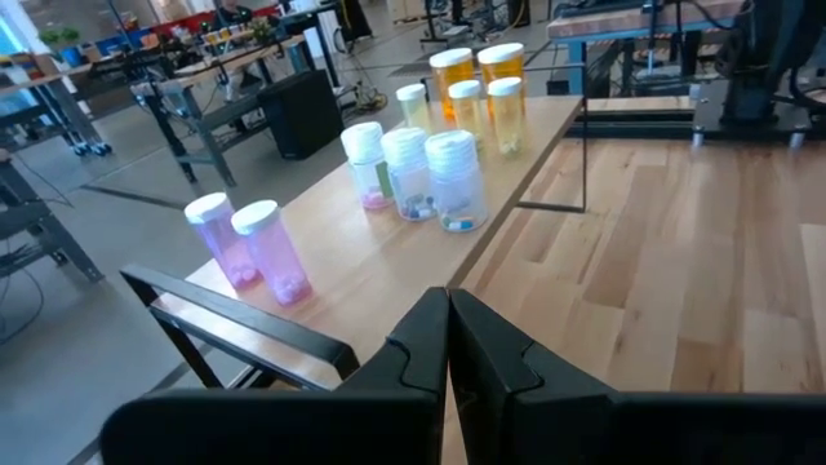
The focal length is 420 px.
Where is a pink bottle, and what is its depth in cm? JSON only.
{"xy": [256, 220], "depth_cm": 23.0}
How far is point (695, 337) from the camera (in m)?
0.339
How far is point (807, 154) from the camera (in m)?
0.506
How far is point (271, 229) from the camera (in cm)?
23.4
